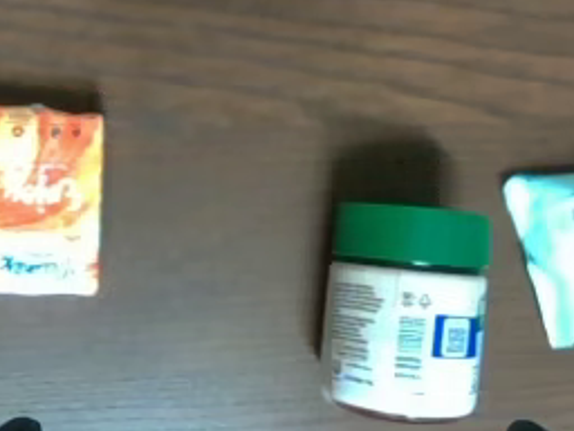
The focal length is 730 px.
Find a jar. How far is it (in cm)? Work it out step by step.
Position in the image: (406, 288)
Edge pixels: (397, 419), (412, 206)
Span in the image = √((412 − 397)² + (419 − 206)²) = 214 px
True span ≈ 8.3 cm
Depth = focal length × true span ÷ span in the image = 730 × 8.3 ÷ 214 = 28.3 cm
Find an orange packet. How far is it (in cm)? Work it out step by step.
Position in the image: (32, 234)
Edge pixels: (29, 295), (37, 106)
Span in the image = √((37 − 29)² + (295 − 106)²) = 189 px
True span ≈ 7.5 cm
Depth = focal length × true span ÷ span in the image = 730 × 7.5 ÷ 189 = 29.0 cm
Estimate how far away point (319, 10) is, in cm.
34.5
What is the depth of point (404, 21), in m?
0.354
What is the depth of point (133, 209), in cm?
32.6
